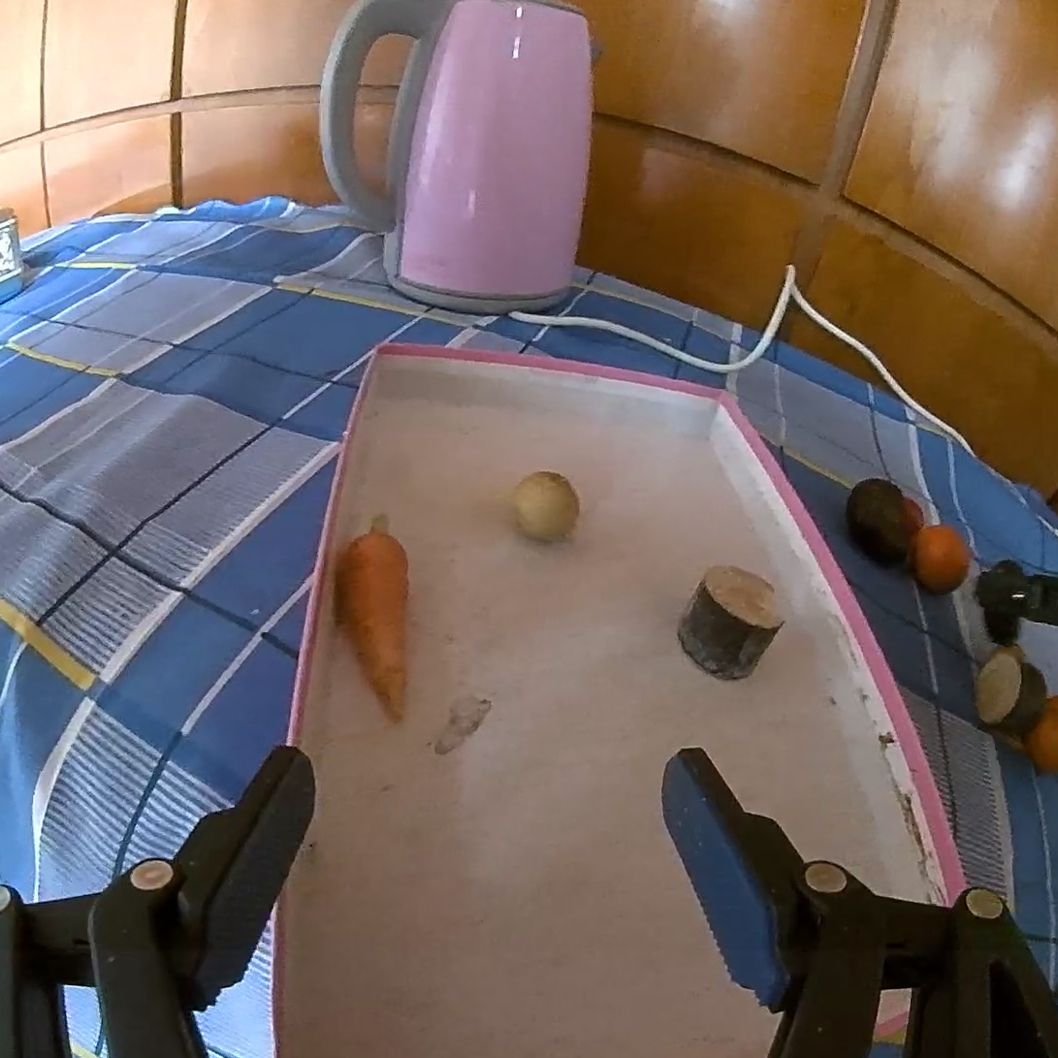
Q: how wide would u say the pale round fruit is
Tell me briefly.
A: About 1.0 inches.
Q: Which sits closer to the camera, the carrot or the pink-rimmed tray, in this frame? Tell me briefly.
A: That would be the carrot.
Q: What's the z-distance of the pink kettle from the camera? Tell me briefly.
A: Close to 12.0 inches.
